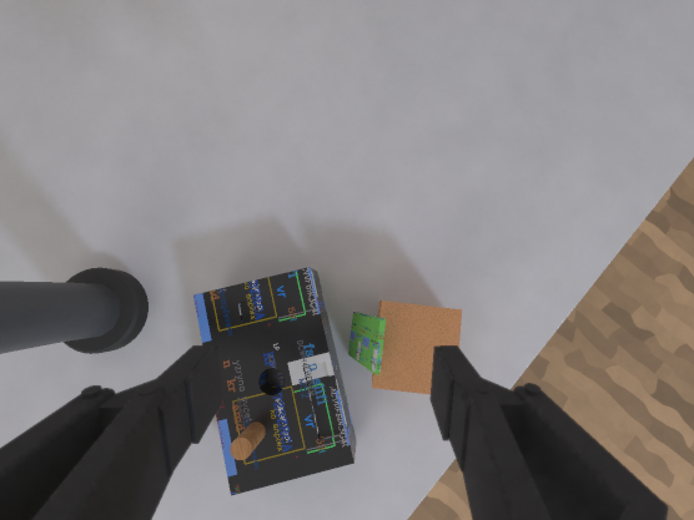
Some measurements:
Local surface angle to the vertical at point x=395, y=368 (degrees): 90
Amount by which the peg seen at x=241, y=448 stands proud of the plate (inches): 1.5
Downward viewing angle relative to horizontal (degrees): 82
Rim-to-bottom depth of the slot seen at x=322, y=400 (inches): 0.2
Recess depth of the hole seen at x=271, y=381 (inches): 0.9
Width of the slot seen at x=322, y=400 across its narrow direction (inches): 0.8
